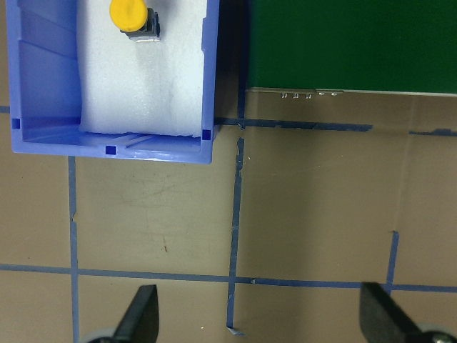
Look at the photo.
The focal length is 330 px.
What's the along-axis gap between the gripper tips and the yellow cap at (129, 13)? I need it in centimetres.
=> 20.7 cm along the approach axis.
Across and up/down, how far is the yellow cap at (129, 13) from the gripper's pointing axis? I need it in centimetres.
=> You'd move 11.9 cm to the left and 20.1 cm up.
